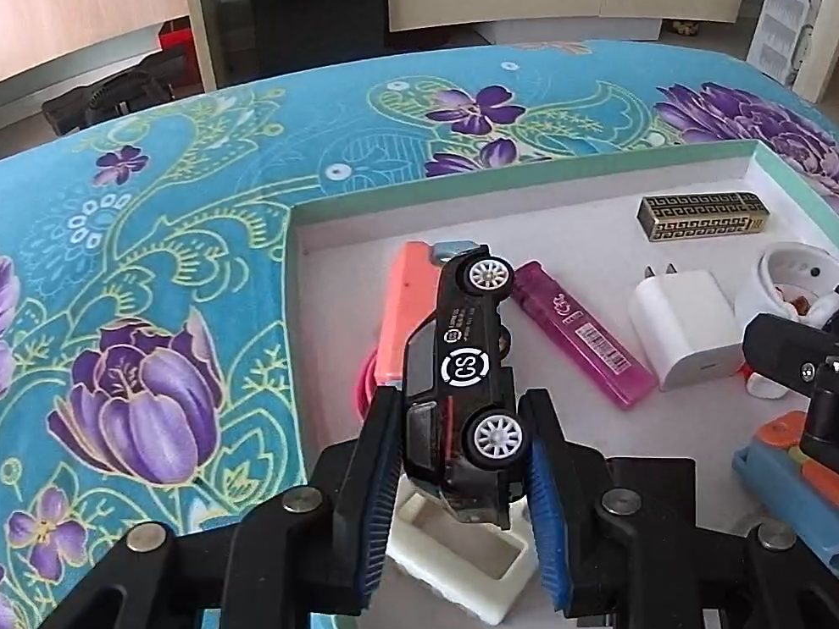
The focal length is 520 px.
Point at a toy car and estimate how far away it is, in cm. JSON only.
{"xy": [467, 442], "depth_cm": 10.0}
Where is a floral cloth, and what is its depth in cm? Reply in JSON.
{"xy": [43, 357], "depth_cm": 19.9}
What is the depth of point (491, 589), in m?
0.123
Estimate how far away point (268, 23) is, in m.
1.083
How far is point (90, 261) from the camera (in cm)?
24.3
